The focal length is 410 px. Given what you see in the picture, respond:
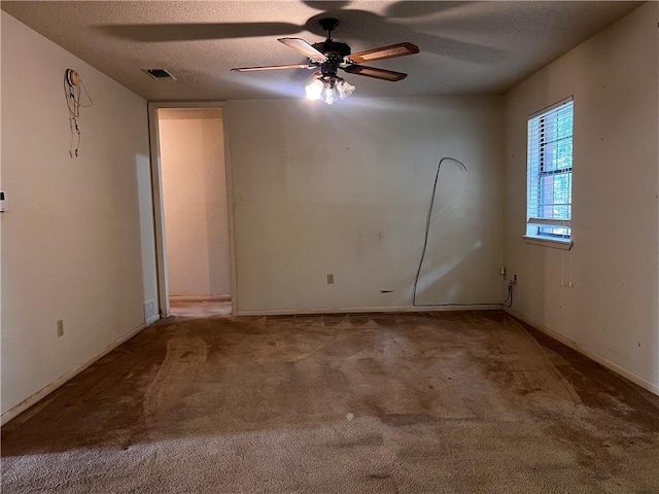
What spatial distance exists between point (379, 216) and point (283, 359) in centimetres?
210

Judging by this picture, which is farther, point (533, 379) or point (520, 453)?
point (533, 379)

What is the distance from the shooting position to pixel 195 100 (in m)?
4.50

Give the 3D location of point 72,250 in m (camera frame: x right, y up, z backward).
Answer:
(-1.91, -0.03, -3.03)

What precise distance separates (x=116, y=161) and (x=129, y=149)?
0.30 meters

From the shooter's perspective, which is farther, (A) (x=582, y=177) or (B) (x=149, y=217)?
(B) (x=149, y=217)

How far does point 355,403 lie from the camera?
2471 millimetres

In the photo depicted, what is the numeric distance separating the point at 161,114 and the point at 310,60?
2950 millimetres

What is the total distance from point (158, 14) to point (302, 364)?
2.55 meters

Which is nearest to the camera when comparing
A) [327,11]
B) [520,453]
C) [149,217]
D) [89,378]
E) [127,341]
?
[520,453]

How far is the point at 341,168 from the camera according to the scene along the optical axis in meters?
4.61

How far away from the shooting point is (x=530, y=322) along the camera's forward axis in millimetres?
4020

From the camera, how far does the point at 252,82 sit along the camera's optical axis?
3.86 meters

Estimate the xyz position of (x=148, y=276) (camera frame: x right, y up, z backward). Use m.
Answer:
(-1.95, -0.32, -4.39)

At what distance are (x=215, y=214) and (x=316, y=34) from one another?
3260mm

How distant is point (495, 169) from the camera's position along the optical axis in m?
4.62

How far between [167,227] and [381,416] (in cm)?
429

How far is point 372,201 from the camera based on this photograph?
4.64 m

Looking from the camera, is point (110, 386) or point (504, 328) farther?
point (504, 328)

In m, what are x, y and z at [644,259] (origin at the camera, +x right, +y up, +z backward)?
(1.99, -0.08, -2.58)

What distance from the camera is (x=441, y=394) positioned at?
2570 mm

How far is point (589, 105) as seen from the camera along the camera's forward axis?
121 inches

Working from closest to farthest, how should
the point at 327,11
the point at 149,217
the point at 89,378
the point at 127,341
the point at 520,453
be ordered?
the point at 520,453
the point at 327,11
the point at 89,378
the point at 127,341
the point at 149,217
